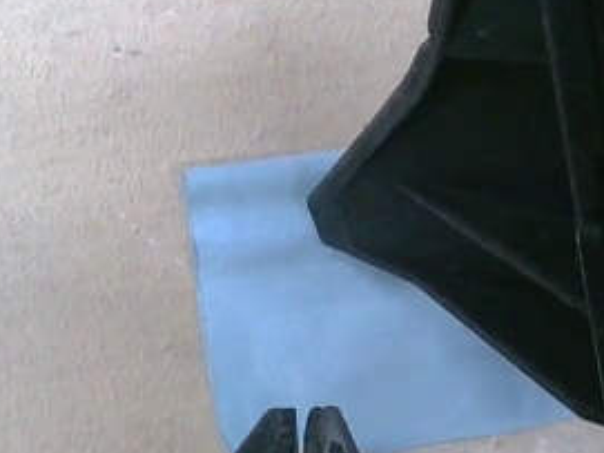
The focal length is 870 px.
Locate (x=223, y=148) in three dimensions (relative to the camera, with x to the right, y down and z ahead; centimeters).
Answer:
(-1.6, -1.6, 18.7)

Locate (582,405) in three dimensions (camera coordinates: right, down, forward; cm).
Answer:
(4.4, 2.8, 13.1)

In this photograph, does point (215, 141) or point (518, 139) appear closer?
point (518, 139)

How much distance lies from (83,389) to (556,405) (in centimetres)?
10.5

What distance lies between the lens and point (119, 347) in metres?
0.18

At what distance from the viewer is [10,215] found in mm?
180

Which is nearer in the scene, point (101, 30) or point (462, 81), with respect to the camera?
point (462, 81)

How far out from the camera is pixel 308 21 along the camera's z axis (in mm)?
192

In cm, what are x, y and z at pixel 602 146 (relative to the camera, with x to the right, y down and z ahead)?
(3.2, -0.9, 9.2)

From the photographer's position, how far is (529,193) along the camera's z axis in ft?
0.43

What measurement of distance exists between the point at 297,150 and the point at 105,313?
0.05 metres

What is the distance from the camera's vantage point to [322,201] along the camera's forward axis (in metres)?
0.17

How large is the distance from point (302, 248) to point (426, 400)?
4.4cm

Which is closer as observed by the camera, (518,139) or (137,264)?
(518,139)

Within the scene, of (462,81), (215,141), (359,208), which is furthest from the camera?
(215,141)

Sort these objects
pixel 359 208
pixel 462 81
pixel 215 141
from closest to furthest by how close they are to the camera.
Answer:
pixel 462 81 → pixel 359 208 → pixel 215 141

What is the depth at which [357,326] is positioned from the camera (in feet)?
0.62

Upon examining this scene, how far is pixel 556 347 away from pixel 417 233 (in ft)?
0.11

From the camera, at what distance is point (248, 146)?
188mm

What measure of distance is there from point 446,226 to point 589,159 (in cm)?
5.9

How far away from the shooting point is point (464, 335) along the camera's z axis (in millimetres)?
192

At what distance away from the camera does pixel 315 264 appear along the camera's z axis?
0.19 m

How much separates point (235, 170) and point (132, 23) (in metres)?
0.04
